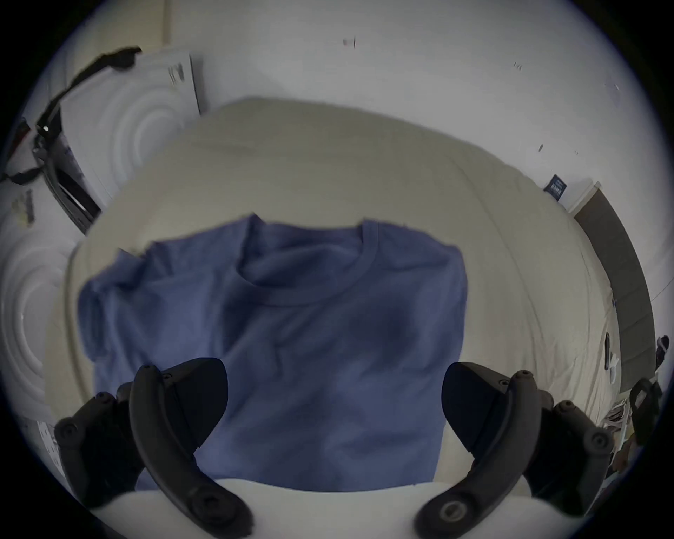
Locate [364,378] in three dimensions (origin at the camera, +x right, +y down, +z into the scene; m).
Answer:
(0.022, 0.089, 0.149)

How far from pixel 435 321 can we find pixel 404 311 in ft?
0.13

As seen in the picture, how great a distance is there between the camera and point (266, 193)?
0.25 meters

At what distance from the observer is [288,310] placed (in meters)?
0.17

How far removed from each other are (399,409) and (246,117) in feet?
2.07

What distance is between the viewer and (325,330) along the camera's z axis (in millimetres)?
165

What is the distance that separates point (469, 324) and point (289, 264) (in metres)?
0.21

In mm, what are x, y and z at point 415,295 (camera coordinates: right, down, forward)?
(77, 25, 187)

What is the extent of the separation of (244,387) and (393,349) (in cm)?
13.2

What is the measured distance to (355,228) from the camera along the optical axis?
229 mm

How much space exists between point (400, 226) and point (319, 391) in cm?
20.8

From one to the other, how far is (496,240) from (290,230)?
342 millimetres

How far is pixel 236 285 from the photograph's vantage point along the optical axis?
0.17m

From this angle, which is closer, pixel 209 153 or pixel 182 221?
pixel 182 221

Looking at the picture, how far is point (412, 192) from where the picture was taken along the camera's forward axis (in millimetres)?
293

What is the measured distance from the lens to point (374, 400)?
14.1 cm

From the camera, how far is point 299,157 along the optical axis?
0.971 feet

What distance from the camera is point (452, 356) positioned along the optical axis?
17.5 cm

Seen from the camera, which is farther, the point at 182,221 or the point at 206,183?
the point at 206,183

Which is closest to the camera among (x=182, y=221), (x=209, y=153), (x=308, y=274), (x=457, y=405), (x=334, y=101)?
(x=457, y=405)

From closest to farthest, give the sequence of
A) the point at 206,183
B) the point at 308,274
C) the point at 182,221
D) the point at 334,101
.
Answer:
the point at 308,274
the point at 182,221
the point at 206,183
the point at 334,101

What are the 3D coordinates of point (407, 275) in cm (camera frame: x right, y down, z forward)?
(7.2, 0.6, 19.9)

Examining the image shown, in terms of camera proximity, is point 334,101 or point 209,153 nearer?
point 209,153
